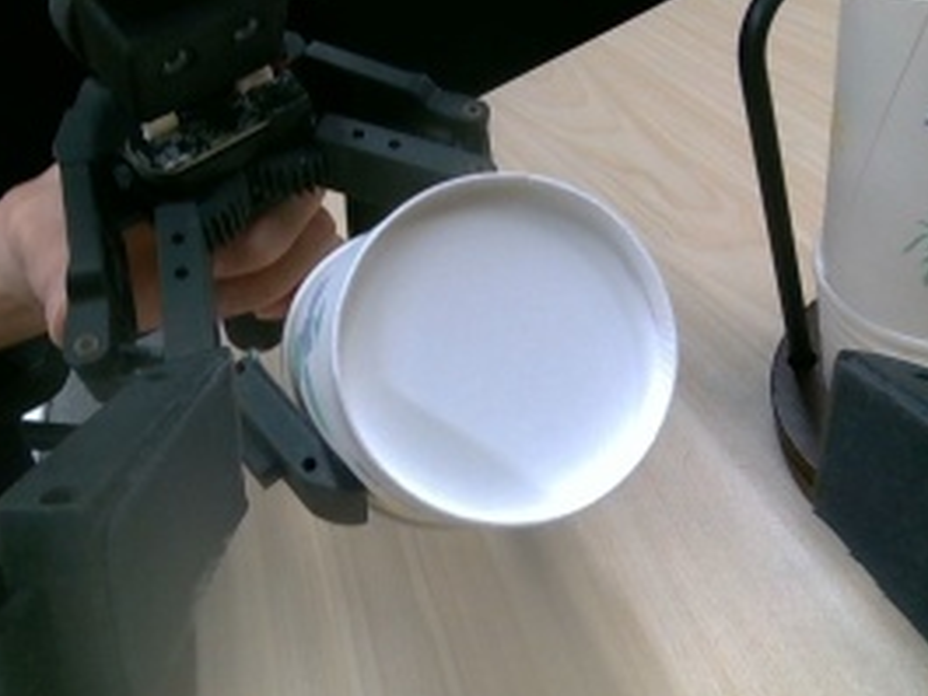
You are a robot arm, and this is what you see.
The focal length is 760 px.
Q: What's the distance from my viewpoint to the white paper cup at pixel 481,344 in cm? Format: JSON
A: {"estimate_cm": 11.6}
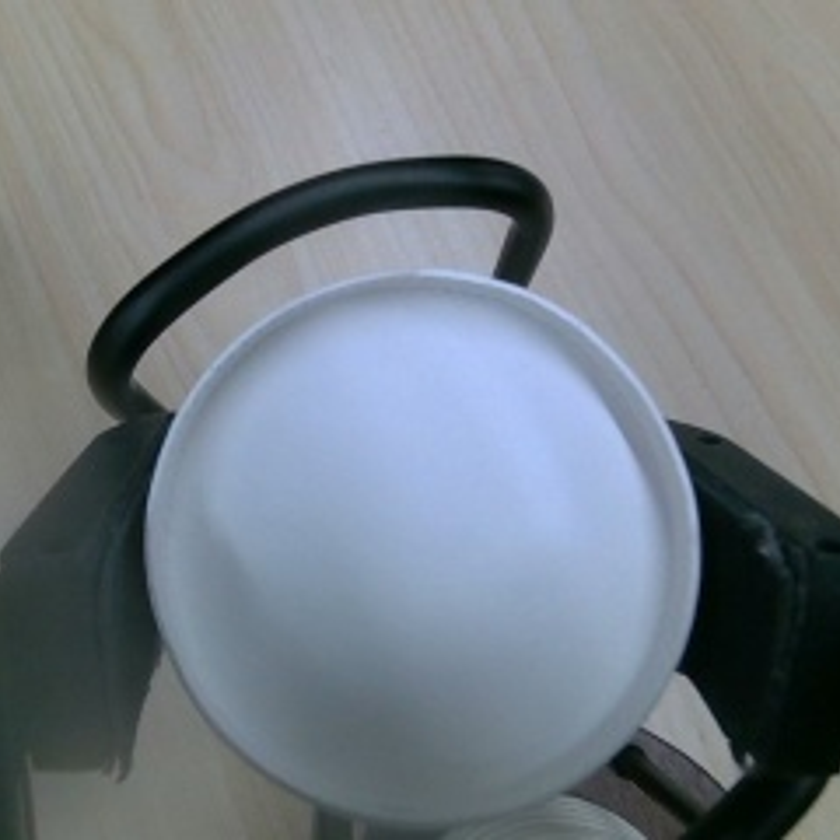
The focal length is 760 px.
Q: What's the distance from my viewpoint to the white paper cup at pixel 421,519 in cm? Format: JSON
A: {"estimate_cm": 7.2}
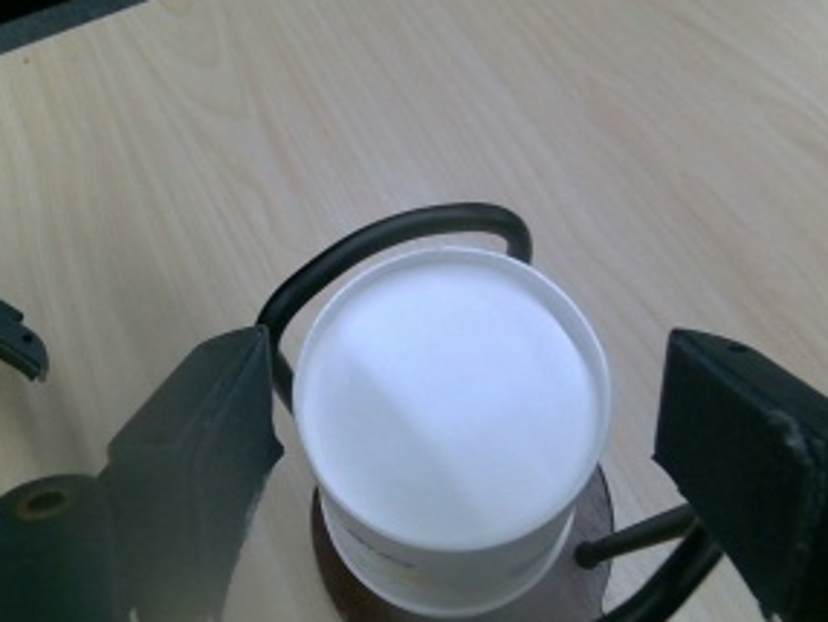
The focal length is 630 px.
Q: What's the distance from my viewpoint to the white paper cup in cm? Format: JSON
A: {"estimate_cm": 11.4}
